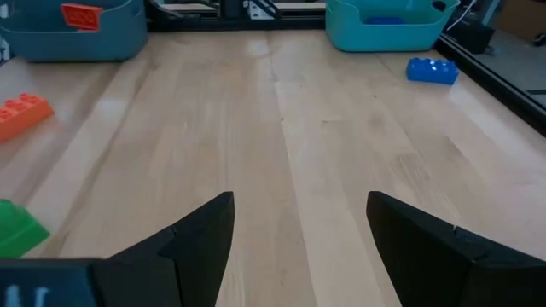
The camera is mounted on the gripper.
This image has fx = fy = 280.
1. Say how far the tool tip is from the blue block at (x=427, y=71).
0.371 metres
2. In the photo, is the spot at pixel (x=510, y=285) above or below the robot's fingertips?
below
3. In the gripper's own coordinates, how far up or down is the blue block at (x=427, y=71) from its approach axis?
up by 0.032 metres
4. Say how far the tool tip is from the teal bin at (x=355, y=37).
0.406 metres
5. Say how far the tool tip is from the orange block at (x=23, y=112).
0.346 metres
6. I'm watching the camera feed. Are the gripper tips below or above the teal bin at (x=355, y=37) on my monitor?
below
